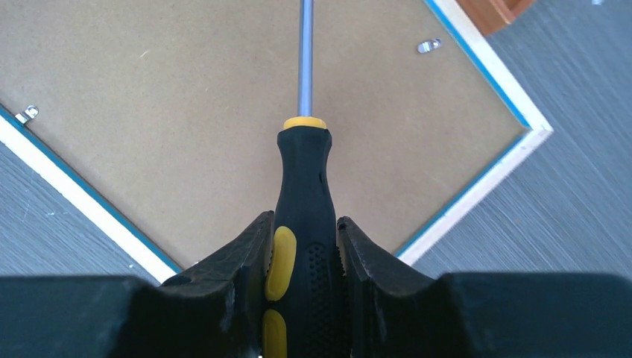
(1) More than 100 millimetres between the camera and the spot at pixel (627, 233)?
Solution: Yes
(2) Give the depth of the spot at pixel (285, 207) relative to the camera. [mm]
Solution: 110 millimetres
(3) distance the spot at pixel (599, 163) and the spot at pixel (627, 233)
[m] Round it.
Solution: 0.08 metres
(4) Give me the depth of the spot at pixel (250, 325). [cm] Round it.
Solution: 9 centimetres
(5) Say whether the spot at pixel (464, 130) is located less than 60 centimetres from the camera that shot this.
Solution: Yes
